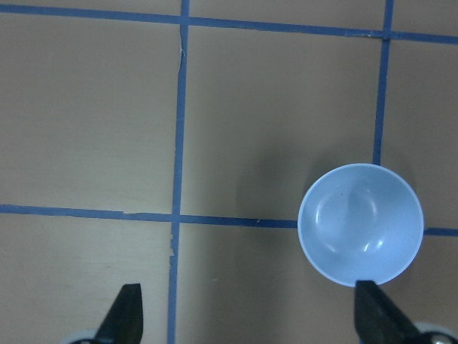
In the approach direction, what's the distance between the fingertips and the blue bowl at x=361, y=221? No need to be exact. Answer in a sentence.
Along where the gripper points, the separation between its tips and the blue bowl at x=361, y=221 is 10 in.

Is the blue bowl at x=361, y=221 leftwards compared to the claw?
no

